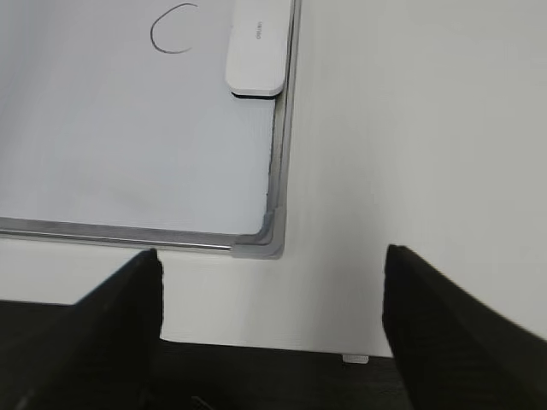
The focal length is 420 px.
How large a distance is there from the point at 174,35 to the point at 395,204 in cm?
30.7

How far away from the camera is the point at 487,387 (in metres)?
0.069

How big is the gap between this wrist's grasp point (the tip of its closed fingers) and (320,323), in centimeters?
25.1

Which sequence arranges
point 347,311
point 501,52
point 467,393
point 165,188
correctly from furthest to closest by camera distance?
point 501,52 → point 165,188 → point 347,311 → point 467,393

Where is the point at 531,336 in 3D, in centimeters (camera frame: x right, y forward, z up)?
(4.7, 7.7, -2.7)

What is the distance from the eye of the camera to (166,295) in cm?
36.6

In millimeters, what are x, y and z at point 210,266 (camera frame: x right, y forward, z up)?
(-58, 375, -69)

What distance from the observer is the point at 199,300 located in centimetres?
36.4

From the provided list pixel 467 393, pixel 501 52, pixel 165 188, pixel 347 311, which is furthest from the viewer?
pixel 501 52

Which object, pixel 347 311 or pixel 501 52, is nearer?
pixel 347 311

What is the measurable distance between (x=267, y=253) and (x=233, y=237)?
35mm

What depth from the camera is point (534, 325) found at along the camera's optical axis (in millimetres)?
345

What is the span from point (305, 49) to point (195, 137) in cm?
16.3

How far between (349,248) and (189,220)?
0.148 m

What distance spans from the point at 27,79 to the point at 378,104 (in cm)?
37.7

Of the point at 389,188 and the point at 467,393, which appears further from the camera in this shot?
the point at 389,188

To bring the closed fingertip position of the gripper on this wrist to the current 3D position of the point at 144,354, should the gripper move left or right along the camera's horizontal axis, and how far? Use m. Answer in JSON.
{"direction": "left", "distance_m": 0.031}

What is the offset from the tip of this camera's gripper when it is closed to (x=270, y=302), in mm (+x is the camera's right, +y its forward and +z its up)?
(-3, 240, -72)

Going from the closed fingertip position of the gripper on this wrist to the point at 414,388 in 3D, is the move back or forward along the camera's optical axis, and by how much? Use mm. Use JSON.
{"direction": "back", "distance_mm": 20}

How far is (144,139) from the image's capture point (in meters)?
0.422

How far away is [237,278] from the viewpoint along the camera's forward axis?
37.0 centimetres

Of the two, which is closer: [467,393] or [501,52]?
[467,393]

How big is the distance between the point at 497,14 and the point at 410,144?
206 mm

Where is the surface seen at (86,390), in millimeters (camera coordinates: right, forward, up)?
(-33, 74, -35)

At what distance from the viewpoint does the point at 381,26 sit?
0.481 m

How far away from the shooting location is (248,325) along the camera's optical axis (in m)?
0.354

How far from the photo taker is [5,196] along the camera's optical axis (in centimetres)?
40.0
